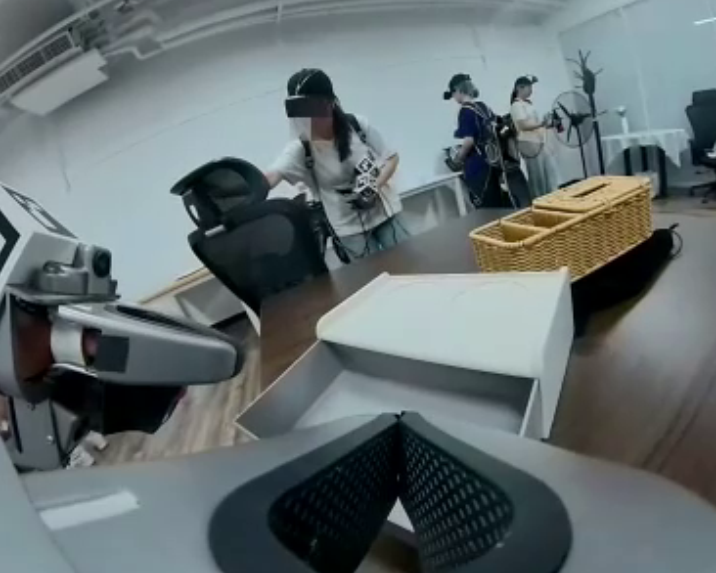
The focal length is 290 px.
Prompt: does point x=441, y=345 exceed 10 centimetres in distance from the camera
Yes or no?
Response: yes

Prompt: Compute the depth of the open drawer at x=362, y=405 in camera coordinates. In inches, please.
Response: 11.7 inches or so.

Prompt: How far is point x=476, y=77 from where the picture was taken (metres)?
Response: Maybe 2.917 metres.

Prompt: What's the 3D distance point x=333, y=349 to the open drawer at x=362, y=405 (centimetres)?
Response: About 7.9 centimetres.

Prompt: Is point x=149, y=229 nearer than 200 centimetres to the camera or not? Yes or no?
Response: no

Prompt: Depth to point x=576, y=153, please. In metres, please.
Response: Around 3.119 metres.

